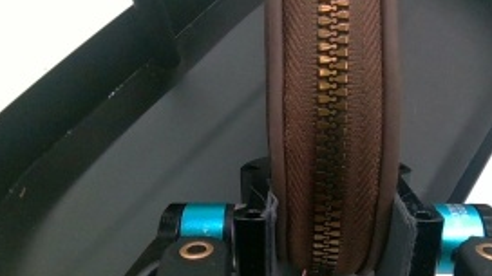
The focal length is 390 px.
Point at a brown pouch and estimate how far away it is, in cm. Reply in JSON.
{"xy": [331, 6], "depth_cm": 7.3}
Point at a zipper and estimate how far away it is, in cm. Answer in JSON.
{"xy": [331, 94], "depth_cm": 7.9}
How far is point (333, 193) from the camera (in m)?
0.087
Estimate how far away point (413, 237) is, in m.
0.078
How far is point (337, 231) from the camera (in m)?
0.091
